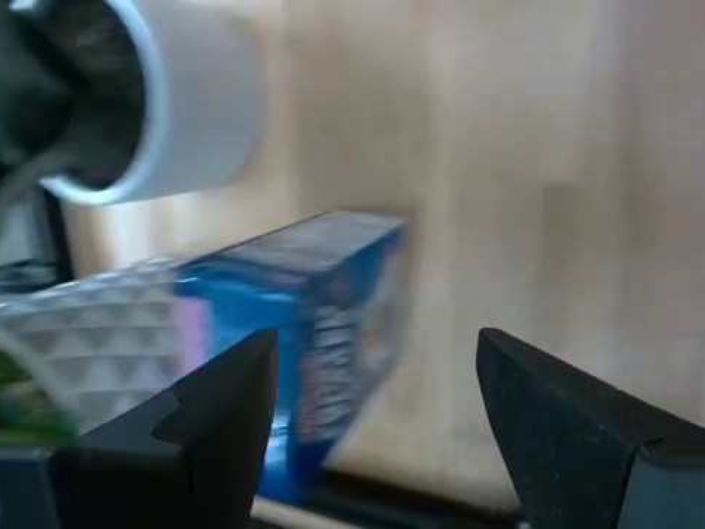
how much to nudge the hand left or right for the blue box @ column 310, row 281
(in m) Left 0.019 m.
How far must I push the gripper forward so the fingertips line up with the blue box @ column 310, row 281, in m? Approx. 0.030 m.
